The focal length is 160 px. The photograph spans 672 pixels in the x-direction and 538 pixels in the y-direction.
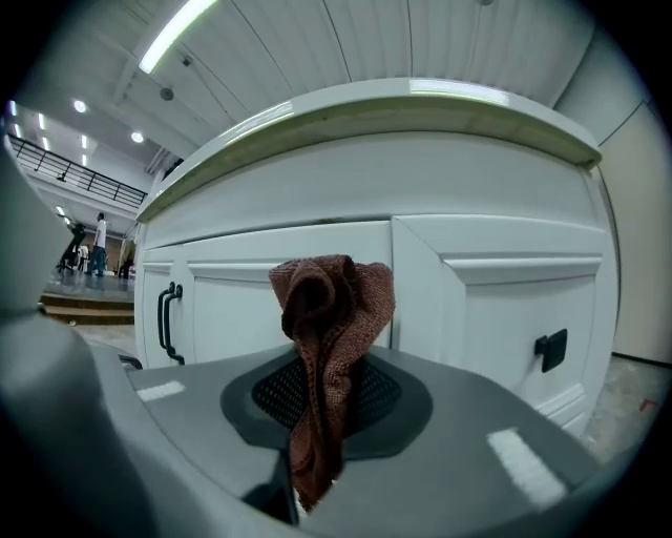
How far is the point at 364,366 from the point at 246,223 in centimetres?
16.6

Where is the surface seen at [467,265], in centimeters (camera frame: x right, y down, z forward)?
(9.0, 0.1, 9.0)

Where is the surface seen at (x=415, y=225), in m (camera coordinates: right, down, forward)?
(0.057, -0.028, 0.105)

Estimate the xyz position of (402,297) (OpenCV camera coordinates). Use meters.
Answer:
(0.046, 0.023, 0.102)

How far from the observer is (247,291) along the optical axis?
0.15 metres

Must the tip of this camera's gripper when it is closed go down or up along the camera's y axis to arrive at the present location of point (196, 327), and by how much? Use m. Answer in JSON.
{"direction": "down", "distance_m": 0.032}

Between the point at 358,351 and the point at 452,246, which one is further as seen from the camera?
the point at 452,246

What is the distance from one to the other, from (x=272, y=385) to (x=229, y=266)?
13.6 cm

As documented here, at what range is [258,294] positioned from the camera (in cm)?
14.1

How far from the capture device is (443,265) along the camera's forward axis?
0.10m

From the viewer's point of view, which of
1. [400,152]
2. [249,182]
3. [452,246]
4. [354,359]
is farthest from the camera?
[249,182]

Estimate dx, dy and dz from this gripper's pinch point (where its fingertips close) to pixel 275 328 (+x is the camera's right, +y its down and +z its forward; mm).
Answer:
(-46, 4, 25)

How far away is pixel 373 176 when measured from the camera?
0.400 feet

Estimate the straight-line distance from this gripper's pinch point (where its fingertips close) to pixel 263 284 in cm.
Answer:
7.8

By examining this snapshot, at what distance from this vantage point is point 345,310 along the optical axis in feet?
0.25

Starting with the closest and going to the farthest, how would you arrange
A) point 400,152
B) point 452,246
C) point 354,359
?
point 354,359 < point 452,246 < point 400,152

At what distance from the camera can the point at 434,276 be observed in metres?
0.10

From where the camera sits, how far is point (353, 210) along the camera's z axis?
122 millimetres

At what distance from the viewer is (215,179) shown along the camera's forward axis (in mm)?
187

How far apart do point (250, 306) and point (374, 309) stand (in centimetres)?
12.3

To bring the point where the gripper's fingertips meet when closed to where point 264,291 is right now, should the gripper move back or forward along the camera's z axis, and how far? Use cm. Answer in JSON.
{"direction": "forward", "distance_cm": 3.3}

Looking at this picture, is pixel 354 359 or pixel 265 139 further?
pixel 265 139

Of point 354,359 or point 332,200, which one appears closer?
point 354,359

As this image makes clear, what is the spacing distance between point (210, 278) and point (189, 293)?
0.05 metres

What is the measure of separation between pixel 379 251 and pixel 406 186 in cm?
5.9

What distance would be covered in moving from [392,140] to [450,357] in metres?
0.19

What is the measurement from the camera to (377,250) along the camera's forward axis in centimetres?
11.1
